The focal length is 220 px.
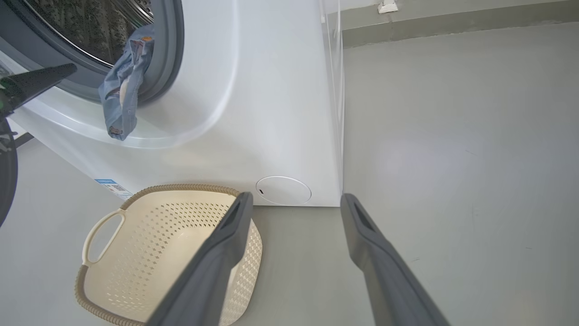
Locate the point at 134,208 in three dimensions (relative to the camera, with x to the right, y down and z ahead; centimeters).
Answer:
(-30.3, 8.9, 42.2)

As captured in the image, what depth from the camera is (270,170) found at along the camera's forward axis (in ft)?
1.208

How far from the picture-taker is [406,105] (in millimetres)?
576

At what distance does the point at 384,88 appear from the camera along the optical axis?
0.640 metres

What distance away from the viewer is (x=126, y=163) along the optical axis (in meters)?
0.417

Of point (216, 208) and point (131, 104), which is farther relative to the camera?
point (216, 208)

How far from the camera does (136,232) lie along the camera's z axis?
42.8cm

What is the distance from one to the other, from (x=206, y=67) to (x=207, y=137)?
10.4 centimetres

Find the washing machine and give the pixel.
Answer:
(271,91)

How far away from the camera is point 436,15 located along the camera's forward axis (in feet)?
2.303

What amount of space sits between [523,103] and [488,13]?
0.395m

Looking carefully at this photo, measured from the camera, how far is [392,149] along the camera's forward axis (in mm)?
505

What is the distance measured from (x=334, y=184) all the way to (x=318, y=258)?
5.53 inches

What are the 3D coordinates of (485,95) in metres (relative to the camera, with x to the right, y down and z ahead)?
(0.484, -0.169, 0.532)

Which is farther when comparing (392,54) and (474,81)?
(392,54)

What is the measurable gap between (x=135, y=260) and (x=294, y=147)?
389 mm

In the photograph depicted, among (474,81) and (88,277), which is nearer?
(88,277)

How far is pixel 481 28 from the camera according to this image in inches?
27.54
